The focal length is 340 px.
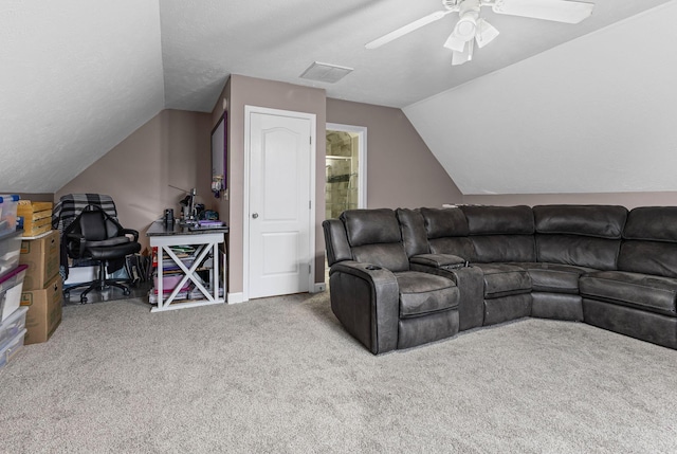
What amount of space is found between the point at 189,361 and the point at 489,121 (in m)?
4.19

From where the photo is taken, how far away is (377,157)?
504cm

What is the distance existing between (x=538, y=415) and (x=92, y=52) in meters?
3.43

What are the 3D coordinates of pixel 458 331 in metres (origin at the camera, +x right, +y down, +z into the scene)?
(1.00, 0.87, 2.83)

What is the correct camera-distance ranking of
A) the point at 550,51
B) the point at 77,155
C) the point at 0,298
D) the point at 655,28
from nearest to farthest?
the point at 0,298 < the point at 655,28 < the point at 550,51 < the point at 77,155

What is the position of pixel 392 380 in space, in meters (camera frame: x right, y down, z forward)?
(0.34, 0.95, 2.10)

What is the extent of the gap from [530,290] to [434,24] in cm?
249

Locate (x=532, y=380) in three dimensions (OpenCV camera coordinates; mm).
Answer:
(1201, 949, 2100)

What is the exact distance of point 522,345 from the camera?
2625mm

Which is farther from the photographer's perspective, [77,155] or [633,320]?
[77,155]

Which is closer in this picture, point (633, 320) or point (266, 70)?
point (633, 320)

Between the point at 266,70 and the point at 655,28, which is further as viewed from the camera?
the point at 266,70

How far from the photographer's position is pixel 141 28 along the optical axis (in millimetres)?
2459

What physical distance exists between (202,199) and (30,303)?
9.22ft

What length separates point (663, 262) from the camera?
2.97 meters

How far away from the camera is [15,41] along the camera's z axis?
1680 mm

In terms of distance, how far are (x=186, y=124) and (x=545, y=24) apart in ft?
14.9

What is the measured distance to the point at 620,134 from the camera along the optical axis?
3.40m

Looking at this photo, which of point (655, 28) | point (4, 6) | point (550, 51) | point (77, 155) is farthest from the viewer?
point (77, 155)

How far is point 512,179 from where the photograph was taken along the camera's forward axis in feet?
15.6

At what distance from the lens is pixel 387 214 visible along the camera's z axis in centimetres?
334

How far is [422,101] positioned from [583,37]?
6.75 ft

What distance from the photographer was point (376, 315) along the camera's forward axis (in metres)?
2.41
